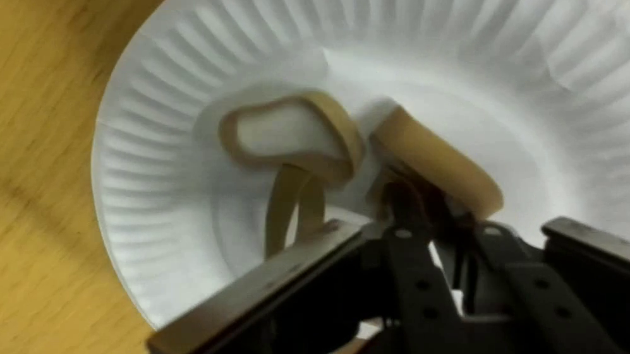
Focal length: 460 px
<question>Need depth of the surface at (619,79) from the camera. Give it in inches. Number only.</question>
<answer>5.2</answer>
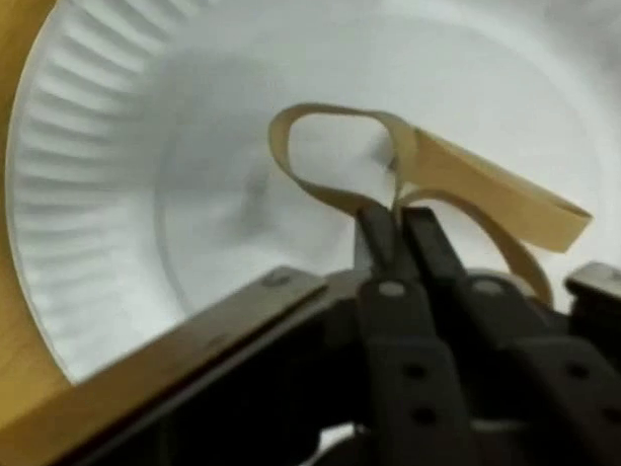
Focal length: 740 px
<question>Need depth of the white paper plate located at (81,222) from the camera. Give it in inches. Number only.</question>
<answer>9.0</answer>
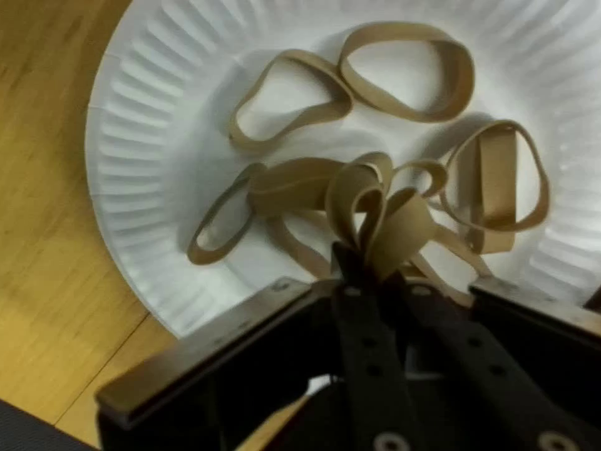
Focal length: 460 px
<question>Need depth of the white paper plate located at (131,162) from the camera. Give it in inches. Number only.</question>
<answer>7.8</answer>
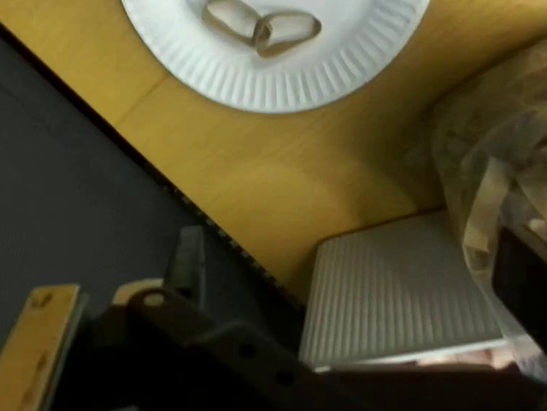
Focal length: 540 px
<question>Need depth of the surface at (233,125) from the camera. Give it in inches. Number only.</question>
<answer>17.9</answer>
